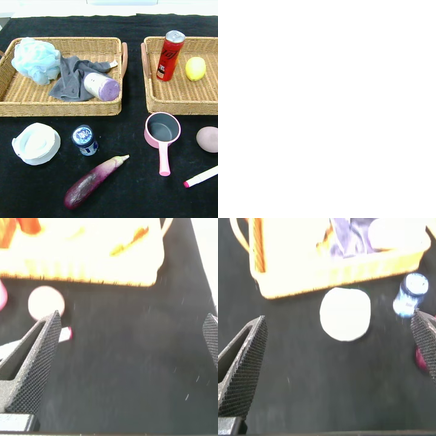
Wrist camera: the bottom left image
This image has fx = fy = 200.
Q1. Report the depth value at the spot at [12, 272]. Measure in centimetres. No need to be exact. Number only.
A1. 45

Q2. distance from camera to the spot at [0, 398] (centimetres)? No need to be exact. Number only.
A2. 7

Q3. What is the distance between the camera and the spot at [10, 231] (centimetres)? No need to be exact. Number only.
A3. 52

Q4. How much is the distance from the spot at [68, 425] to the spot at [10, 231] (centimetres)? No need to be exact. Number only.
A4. 49

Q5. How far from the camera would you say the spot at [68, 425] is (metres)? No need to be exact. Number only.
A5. 0.33

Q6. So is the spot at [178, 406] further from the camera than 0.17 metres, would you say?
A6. Yep

